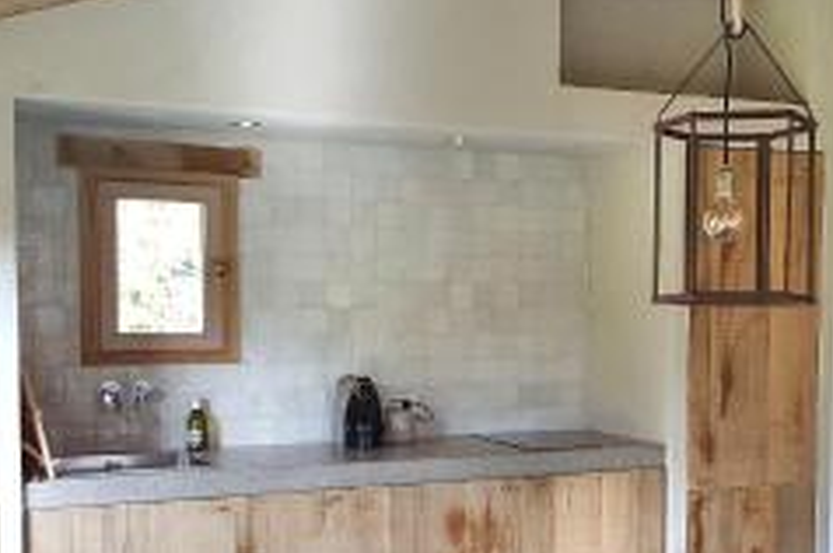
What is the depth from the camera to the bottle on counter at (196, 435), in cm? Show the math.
Opposite edges: (196, 398), (198, 465)
Physical size across the view: about 23.4 cm
Size in pixels = sqrt((198 - 196)^2 + (465 - 398)^2) = 67 px
Focal length: about 1240 px
Depth = focal length * physical size / size in pixels = 1240 * 23.4 / 67 = 433.1 cm
